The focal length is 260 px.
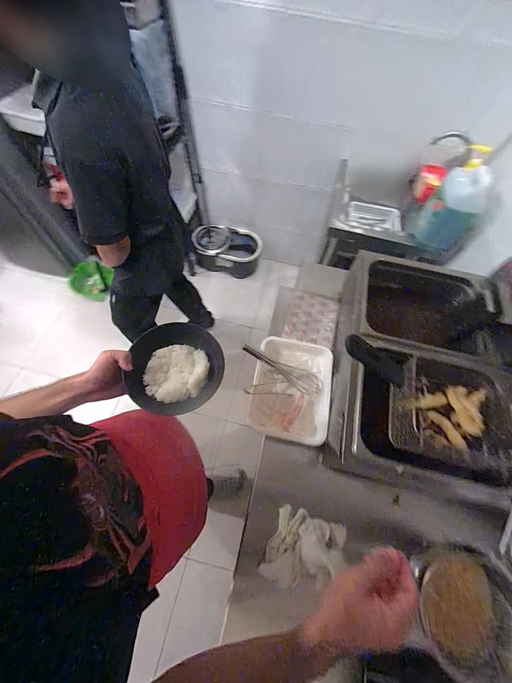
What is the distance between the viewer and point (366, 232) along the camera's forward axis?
107.0 centimetres

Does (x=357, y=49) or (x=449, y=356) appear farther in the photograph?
(x=357, y=49)

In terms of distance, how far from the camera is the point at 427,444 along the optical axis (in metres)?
0.55

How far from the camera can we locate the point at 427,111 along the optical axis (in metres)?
1.05

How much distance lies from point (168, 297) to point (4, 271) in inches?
64.06

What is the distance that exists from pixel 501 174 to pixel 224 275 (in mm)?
1604

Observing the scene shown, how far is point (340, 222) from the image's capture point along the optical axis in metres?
1.08

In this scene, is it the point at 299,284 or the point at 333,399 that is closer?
the point at 333,399

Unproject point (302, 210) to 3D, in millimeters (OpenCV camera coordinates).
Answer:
(315, -903, 1756)

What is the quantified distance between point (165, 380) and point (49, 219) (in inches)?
68.02

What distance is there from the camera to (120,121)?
71.8 centimetres

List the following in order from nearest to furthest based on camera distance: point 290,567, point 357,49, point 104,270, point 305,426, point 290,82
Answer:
point 290,567, point 305,426, point 357,49, point 290,82, point 104,270

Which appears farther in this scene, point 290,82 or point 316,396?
point 290,82

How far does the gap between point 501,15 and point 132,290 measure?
1679 millimetres

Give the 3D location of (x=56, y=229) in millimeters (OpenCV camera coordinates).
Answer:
(-1270, -724, 1663)

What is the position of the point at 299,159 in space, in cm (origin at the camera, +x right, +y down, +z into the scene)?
(25.8, -109.3, 152.7)

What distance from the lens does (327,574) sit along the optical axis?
21.65 inches

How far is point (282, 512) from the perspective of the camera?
2.065 ft

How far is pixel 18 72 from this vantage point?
110.9 cm

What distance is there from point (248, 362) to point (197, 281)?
787mm

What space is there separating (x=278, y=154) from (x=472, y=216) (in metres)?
1.12

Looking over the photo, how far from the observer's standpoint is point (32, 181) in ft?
4.66

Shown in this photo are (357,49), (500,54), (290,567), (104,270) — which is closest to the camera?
(290,567)
